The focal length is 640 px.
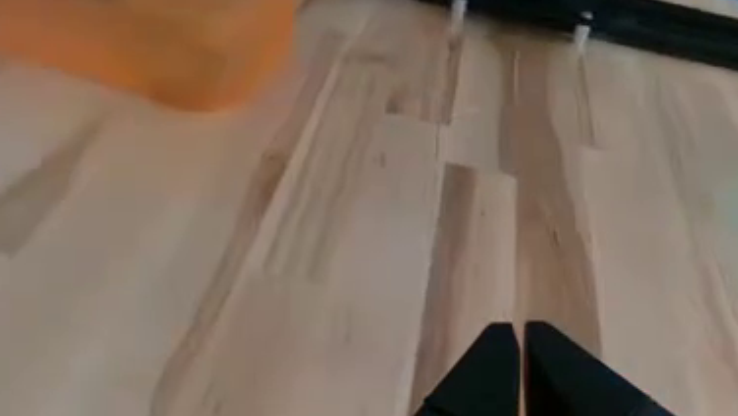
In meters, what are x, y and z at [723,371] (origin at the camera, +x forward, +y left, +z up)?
(0.285, -0.172, -0.080)

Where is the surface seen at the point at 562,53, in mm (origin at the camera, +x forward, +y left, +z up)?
(516, -160, 128)

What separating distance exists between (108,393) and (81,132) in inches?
6.72

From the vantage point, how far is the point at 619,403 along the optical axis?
0.227 ft

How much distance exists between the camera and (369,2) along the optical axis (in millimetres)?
539

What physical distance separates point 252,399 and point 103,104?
21.7 centimetres

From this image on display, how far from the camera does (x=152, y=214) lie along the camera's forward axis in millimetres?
331

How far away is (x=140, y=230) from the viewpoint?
323 millimetres

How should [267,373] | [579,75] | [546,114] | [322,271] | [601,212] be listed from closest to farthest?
1. [267,373]
2. [322,271]
3. [601,212]
4. [546,114]
5. [579,75]

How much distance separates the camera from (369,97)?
0.43 metres

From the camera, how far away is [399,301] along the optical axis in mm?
303

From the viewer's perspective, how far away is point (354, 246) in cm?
32.7

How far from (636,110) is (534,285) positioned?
0.22 metres

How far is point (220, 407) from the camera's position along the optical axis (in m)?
0.26

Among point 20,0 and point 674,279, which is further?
point 20,0

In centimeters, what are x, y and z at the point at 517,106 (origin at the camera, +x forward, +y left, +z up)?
(44.4, -10.5, 7.1)

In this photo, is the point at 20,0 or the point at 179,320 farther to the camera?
the point at 20,0

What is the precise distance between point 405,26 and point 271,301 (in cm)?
29.8

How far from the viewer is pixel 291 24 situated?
44.8 centimetres

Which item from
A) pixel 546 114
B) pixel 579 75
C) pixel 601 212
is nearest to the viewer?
pixel 601 212

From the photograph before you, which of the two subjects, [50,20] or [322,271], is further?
[50,20]

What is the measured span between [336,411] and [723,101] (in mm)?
417

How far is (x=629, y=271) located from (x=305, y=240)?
0.569 ft
